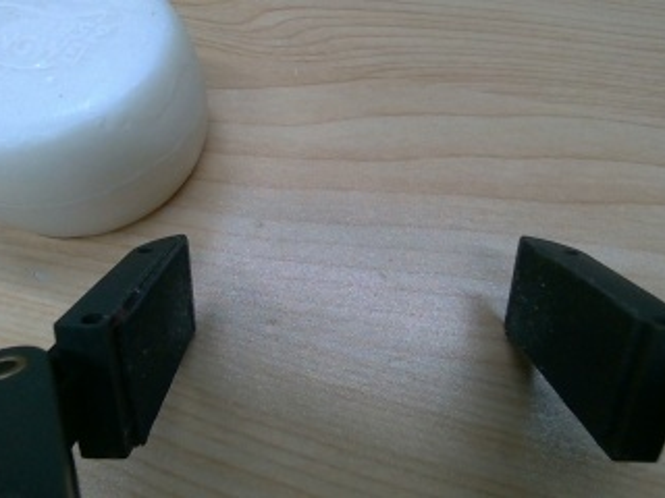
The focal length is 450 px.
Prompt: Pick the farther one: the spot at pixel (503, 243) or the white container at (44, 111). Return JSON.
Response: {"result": "spot at pixel (503, 243)"}

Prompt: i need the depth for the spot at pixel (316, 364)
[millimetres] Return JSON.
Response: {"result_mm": 101}

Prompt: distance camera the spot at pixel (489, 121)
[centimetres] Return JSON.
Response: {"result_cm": 13.7}

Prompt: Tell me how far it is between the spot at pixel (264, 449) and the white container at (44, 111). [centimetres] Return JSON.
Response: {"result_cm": 8.1}

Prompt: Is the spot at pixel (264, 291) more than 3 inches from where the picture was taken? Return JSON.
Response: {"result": true}

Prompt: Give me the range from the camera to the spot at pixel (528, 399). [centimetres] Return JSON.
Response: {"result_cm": 10.0}

